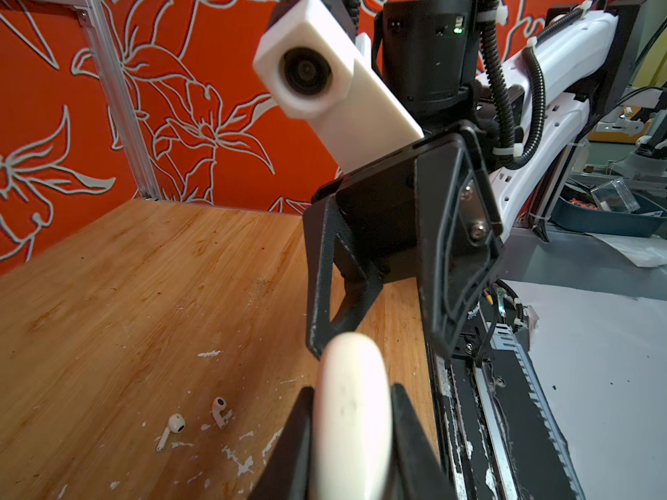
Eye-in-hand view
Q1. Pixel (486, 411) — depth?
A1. The depth is 32.7 centimetres.

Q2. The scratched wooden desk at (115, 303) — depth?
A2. The depth is 45.8 centimetres.

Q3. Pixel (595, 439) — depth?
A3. The depth is 30.1 centimetres.

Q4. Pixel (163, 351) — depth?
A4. The depth is 38.9 centimetres.

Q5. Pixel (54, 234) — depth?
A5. The depth is 60.1 centimetres.

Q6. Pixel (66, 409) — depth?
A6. The depth is 33.1 centimetres.

